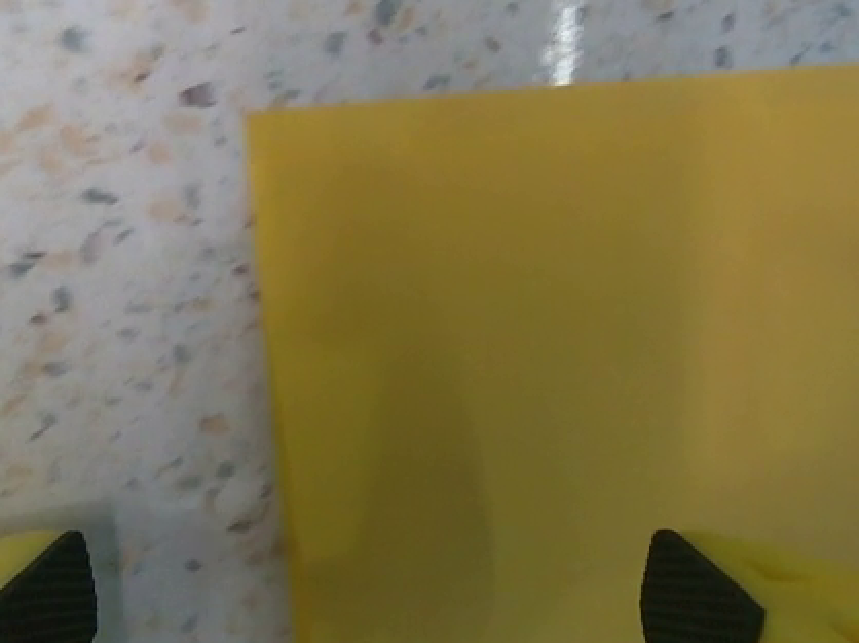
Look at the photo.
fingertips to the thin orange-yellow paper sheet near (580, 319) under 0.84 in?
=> No
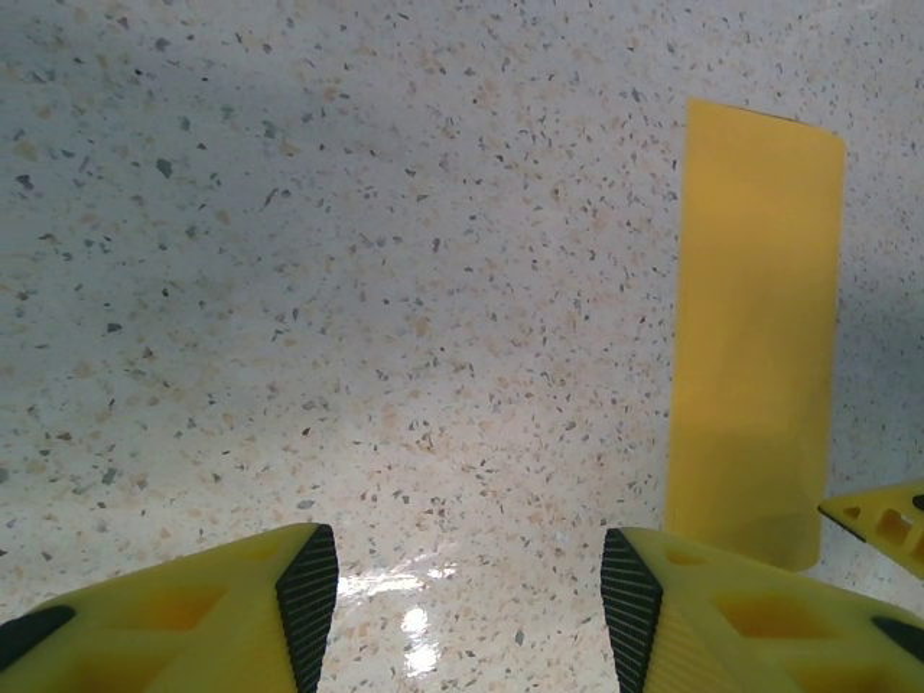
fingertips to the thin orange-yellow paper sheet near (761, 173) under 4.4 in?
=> No
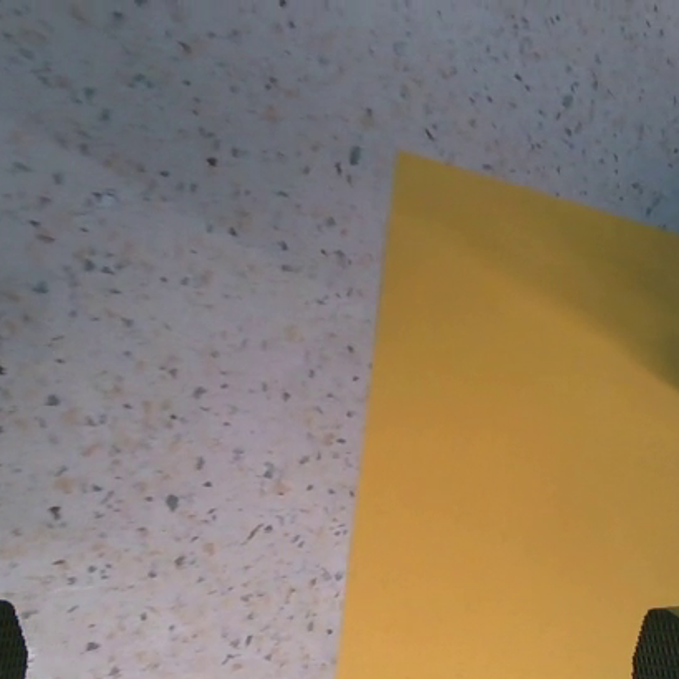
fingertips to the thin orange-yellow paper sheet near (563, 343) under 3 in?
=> No
